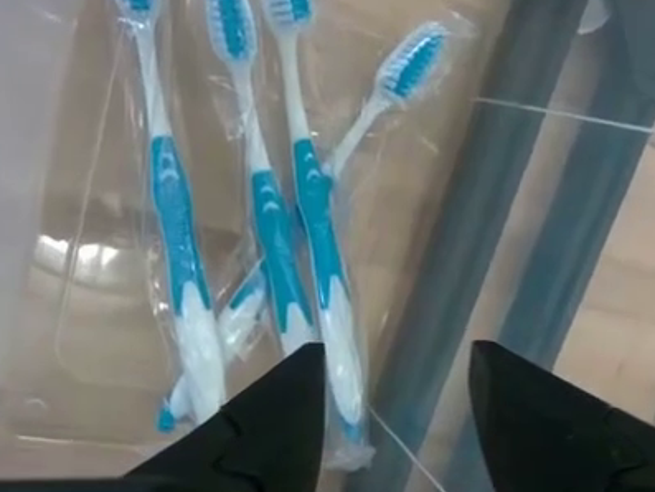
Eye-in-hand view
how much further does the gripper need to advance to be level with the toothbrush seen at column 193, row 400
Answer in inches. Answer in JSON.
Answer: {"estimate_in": 3.1}
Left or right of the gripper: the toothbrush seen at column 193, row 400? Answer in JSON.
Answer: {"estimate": "left"}
